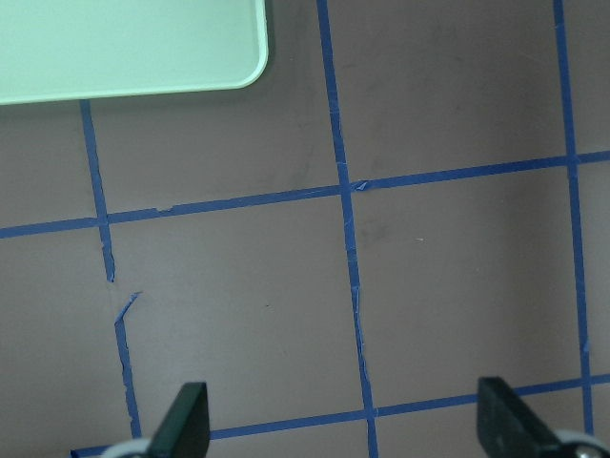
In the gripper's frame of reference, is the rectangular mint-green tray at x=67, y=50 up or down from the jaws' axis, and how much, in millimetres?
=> 202 millimetres up
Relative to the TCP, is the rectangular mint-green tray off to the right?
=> no
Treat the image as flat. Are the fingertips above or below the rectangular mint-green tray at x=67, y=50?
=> below
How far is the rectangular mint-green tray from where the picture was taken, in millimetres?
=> 423 millimetres
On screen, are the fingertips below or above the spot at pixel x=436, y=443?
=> above
